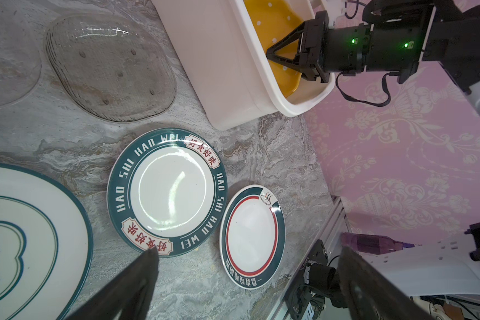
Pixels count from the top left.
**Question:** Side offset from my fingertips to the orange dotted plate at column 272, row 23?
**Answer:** 0.043 m right

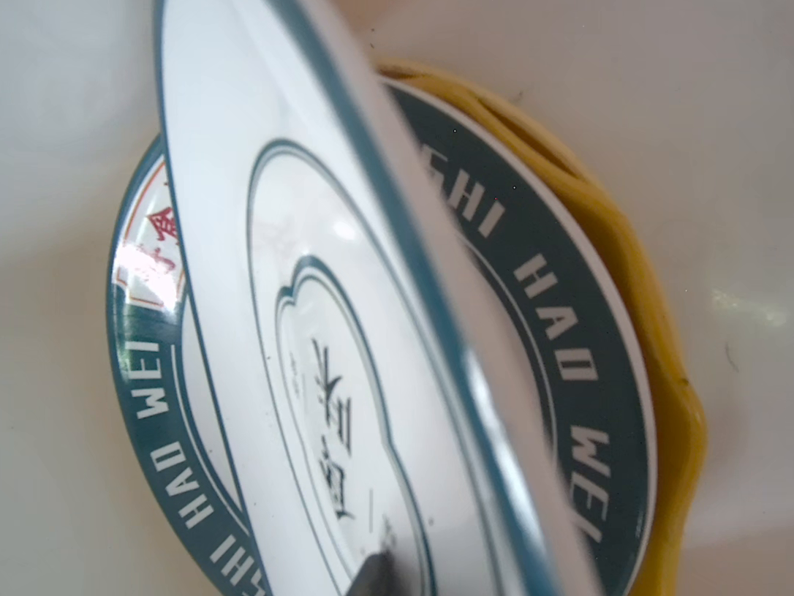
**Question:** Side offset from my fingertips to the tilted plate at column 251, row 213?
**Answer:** 0.049 m left

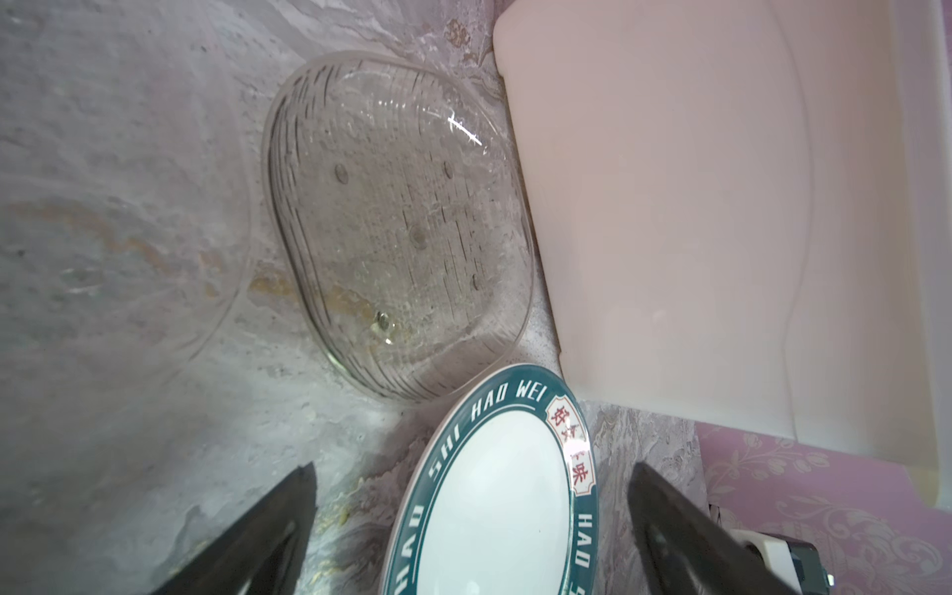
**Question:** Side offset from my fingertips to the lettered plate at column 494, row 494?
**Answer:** 0.013 m right

